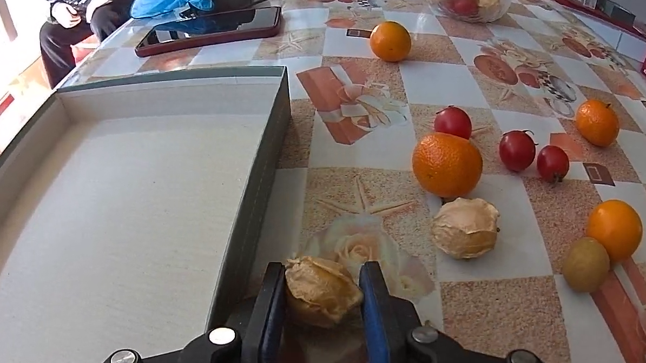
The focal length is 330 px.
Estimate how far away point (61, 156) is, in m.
0.197
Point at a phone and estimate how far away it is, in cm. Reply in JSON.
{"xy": [211, 30], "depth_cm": 30.9}
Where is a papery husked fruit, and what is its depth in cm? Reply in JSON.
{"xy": [322, 289], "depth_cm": 10.7}
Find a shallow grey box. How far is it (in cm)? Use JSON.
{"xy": [243, 199], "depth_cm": 12.5}
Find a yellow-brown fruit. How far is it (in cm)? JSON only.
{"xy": [585, 264], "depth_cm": 11.2}
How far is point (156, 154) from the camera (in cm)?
19.2
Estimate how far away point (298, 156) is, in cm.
18.6
